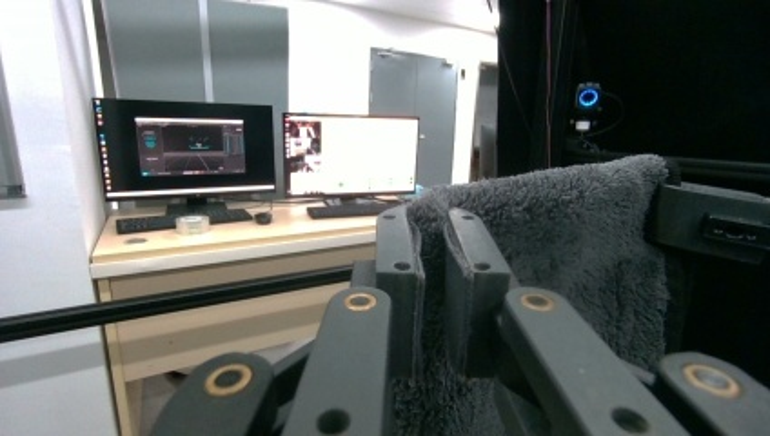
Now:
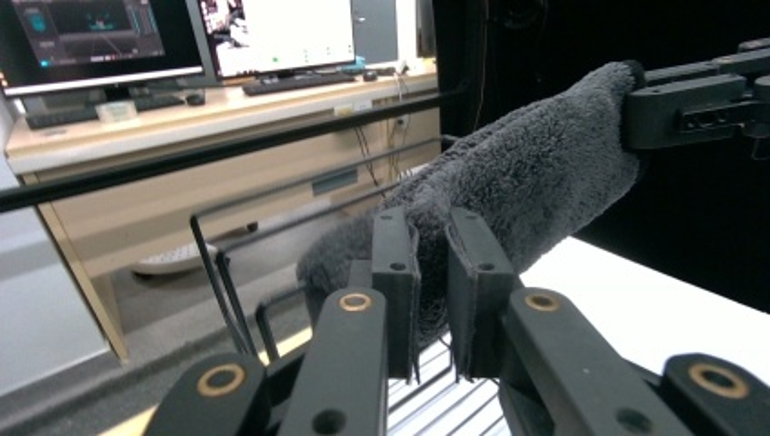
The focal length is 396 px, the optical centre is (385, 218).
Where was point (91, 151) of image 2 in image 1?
[162, 263]
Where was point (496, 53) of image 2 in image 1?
hidden
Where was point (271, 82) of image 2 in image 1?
[333, 204]
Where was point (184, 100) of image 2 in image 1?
[253, 217]
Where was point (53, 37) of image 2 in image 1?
[158, 153]
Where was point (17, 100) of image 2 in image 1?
[114, 202]
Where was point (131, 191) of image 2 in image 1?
hidden
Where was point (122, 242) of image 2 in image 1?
[165, 349]
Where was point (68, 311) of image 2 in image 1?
[95, 415]
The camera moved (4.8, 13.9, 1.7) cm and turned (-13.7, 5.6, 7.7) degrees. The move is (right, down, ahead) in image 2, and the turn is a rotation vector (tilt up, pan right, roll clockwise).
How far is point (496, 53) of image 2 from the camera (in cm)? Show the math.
Same point in image 1: hidden, so can't triangulate
Estimated depth ≈ 138.7 cm
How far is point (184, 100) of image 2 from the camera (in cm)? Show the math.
Same point in image 1: (253, 217)
Lens distortion: small
With the camera's turn undone = (253, 217) rotated by (13.7, -5.6, -7.7) degrees = (199, 141)
Parallax in y = 141 - 100 = 41 px
Pixels from centre = 141 - 218 = -77 px
Depth = (focal length × move down - pixels from centre × move ahead) / parallax = (396 × 13.9 - (-77) × 1.7) / 41 = (5504.4 - (-130.9)) / 41 = 5635.3 / 41 = 137.4 cm
